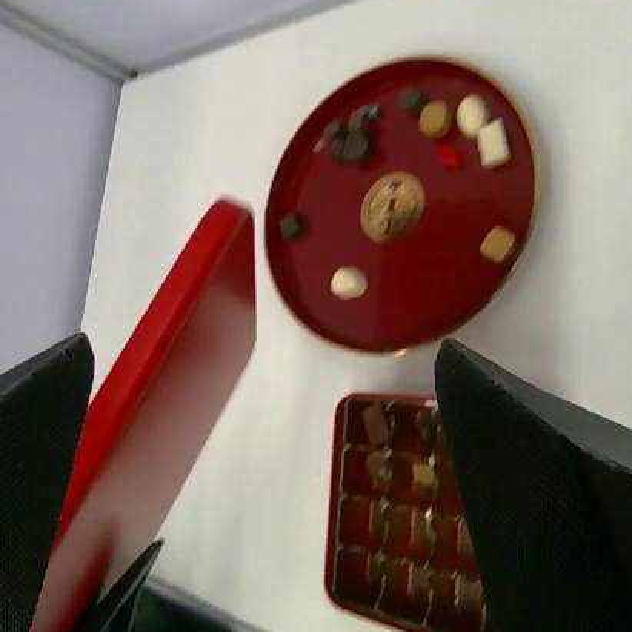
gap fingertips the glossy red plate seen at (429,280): 44.3 cm
